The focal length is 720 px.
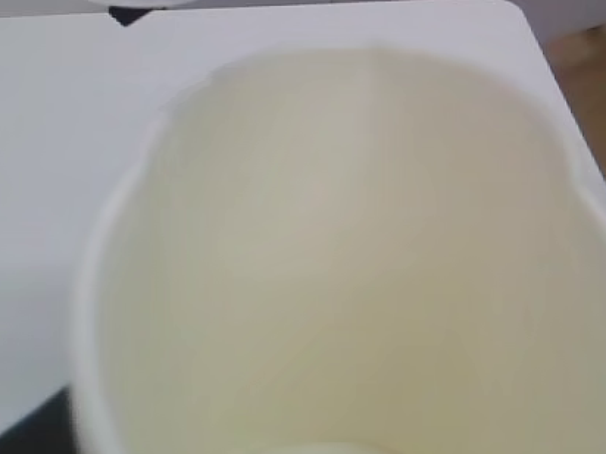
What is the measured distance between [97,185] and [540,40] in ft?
5.48

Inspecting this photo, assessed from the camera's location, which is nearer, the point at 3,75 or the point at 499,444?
the point at 499,444

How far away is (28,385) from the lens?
0.30m

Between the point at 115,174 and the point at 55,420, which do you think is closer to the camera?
the point at 55,420

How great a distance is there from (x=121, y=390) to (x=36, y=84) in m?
0.43

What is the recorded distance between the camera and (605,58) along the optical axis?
5.861 feet

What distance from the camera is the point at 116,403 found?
89 millimetres

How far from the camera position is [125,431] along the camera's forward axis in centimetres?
8.5

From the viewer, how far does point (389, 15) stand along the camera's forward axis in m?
0.52

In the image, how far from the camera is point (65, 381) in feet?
0.97

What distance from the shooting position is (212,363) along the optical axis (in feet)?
0.40

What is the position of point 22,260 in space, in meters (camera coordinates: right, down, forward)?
(-0.131, 0.015, 0.350)

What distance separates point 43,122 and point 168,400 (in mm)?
377

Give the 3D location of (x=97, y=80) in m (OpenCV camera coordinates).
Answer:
(-0.134, -0.097, 0.474)

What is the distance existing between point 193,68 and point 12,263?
7.46 inches

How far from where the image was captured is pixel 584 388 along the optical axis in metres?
0.09

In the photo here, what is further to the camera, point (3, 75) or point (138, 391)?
point (3, 75)
